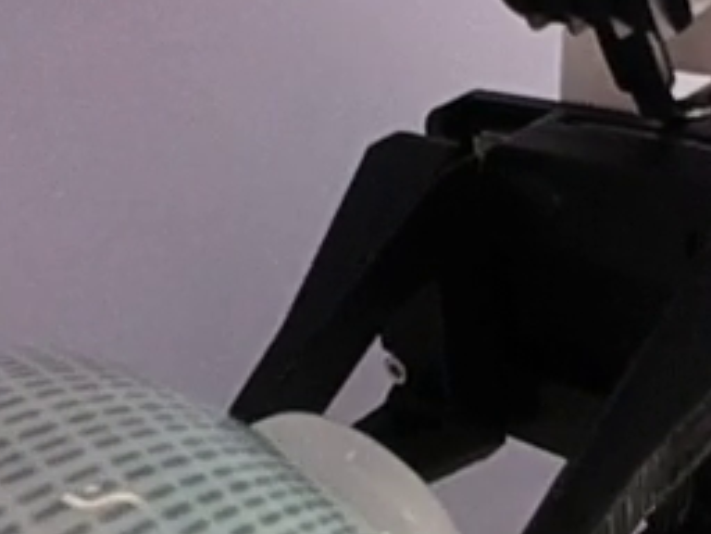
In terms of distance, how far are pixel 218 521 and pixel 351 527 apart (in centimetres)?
1.9

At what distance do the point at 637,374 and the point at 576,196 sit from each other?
4.4 cm

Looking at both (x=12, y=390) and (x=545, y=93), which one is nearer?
(x=12, y=390)

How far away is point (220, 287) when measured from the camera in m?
0.605

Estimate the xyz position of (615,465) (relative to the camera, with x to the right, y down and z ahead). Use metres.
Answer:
(0.032, 0.024, 0.111)

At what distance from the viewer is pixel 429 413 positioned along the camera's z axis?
0.179 m

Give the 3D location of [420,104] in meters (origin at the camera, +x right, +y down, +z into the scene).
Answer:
(0.039, -0.100, 0.579)

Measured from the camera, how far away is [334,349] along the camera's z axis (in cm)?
15.1

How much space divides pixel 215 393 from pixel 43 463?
22.21 inches

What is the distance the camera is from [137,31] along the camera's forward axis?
0.556 meters

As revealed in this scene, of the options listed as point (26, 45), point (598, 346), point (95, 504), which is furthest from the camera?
point (26, 45)

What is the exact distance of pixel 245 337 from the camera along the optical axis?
61.5 cm

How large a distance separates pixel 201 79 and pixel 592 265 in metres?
0.443

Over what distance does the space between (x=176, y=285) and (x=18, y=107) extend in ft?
0.498

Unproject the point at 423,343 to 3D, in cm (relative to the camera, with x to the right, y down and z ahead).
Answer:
(1.3, 1.4, 17.6)

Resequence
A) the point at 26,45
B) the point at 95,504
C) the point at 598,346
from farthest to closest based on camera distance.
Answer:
1. the point at 26,45
2. the point at 598,346
3. the point at 95,504

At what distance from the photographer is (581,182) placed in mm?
155

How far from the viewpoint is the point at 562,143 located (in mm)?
159

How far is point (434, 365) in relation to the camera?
0.176m

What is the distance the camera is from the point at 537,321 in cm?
18.1

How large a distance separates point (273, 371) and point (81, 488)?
0.078 metres

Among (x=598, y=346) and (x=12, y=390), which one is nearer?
(x=12, y=390)
